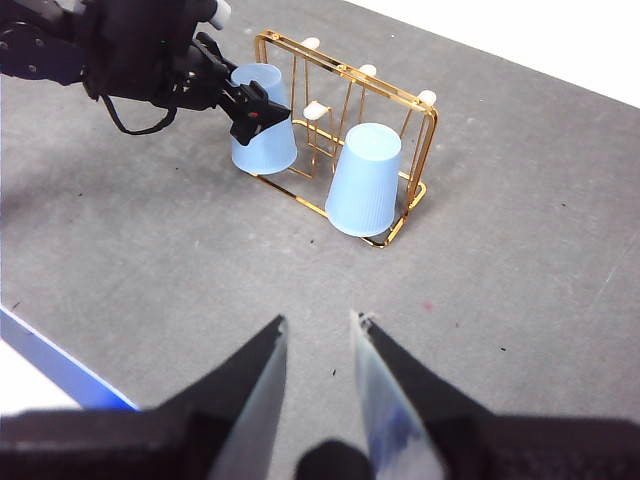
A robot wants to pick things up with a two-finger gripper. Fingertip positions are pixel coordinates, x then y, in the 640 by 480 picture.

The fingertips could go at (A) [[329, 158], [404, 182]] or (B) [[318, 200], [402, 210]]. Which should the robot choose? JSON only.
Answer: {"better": "A", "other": "misses"}

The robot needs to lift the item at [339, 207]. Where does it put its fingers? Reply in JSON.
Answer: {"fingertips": [[328, 162], [406, 177]]}

